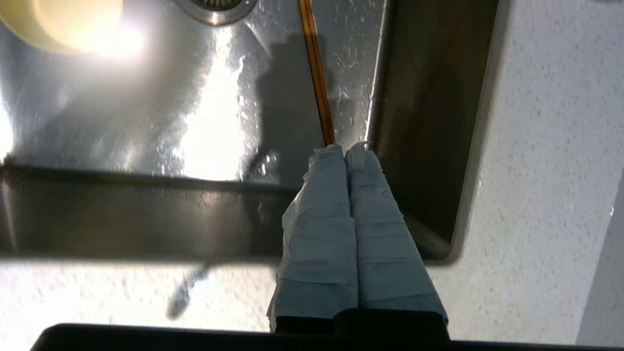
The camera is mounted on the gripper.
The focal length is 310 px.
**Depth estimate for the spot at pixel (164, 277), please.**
225 millimeters

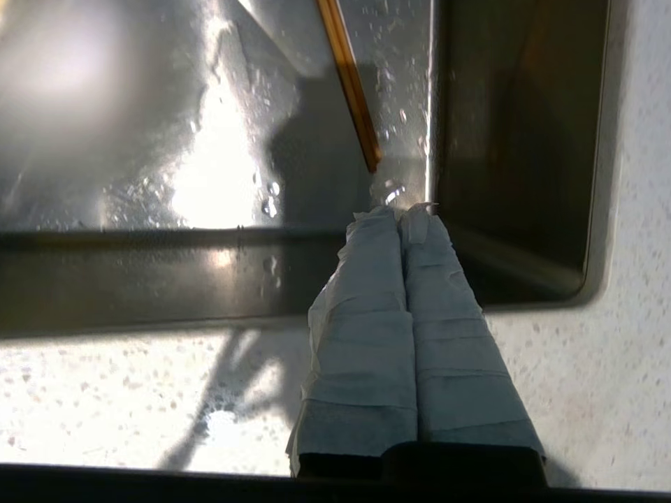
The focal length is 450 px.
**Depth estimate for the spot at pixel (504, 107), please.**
310 millimeters

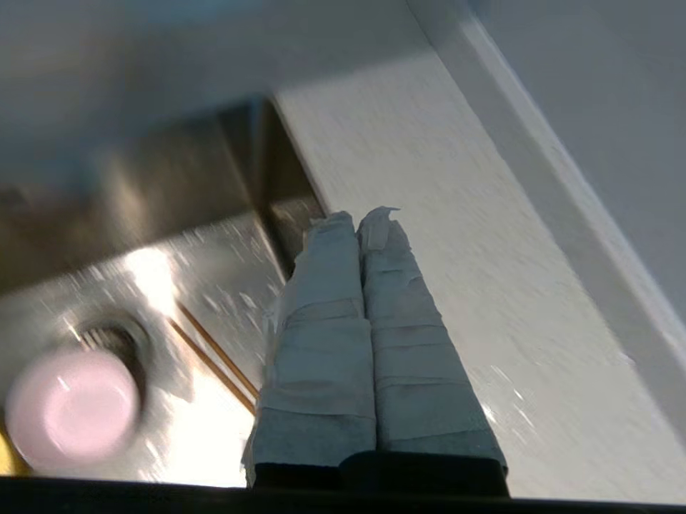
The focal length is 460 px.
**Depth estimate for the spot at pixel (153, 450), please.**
474 millimeters

